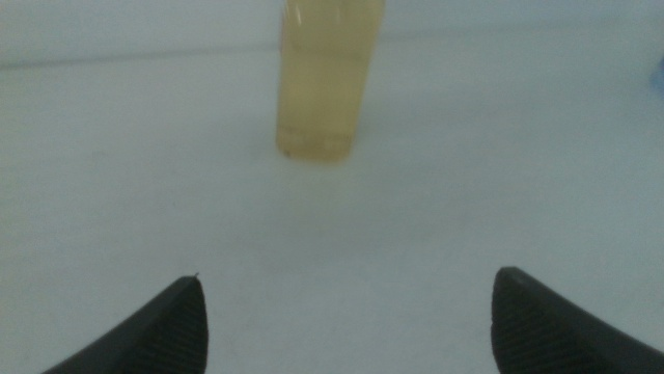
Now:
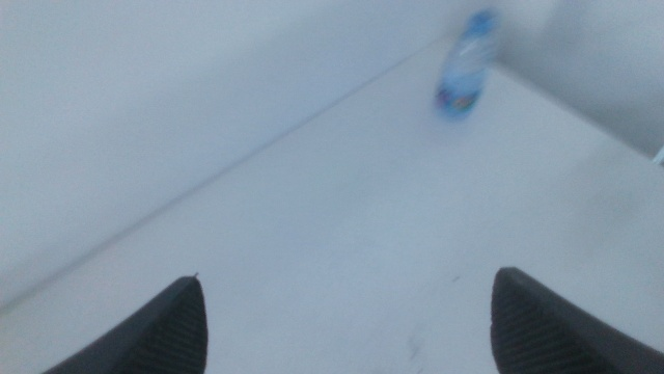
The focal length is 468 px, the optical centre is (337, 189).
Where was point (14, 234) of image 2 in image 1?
out of view
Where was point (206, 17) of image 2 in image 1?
out of view
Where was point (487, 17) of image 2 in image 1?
out of view
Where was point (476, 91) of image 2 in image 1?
out of view
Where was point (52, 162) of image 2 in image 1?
out of view
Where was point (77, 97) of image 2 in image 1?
out of view
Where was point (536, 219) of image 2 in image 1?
out of view
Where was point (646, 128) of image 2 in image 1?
out of view
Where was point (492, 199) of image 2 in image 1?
out of view
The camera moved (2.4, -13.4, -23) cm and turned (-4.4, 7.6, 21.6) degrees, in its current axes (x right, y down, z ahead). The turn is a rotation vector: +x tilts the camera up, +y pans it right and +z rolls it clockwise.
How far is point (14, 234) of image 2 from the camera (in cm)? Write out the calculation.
In image 1: out of view, so can't triangulate
Depth by eye: about 52.3 cm
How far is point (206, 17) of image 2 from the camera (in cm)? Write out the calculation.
In image 1: out of view, so can't triangulate
Depth by eye: about 51.1 cm
